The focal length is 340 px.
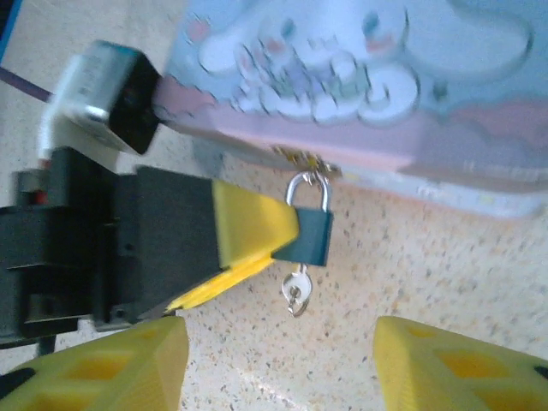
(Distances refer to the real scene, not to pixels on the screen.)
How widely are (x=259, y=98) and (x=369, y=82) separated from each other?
44mm

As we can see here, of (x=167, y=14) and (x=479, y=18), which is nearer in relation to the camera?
(x=479, y=18)

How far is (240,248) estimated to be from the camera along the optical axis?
0.418ft

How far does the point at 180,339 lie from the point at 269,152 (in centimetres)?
9.1

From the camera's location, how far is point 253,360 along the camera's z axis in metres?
0.195

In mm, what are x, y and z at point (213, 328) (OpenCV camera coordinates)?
(-40, 77, 214)

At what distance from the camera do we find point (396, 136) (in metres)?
0.103

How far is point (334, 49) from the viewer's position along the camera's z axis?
120mm

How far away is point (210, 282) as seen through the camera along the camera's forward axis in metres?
0.130

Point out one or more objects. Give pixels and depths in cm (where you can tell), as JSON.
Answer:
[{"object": "pastel cartoon-printed tin", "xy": [368, 86], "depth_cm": 11.1}, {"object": "key", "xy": [296, 293]}, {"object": "padlock", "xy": [310, 235], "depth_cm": 14.6}]

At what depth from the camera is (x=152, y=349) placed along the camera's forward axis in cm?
7.2

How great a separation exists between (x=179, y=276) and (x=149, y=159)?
0.188 meters

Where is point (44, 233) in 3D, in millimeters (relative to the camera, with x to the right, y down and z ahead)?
(-79, 8, 113)

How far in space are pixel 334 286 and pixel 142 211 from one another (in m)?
0.105

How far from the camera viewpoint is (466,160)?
0.305 feet

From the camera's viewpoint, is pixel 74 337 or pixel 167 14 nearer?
pixel 74 337

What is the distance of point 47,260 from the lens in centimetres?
11.1

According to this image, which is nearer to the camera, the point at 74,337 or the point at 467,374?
the point at 467,374
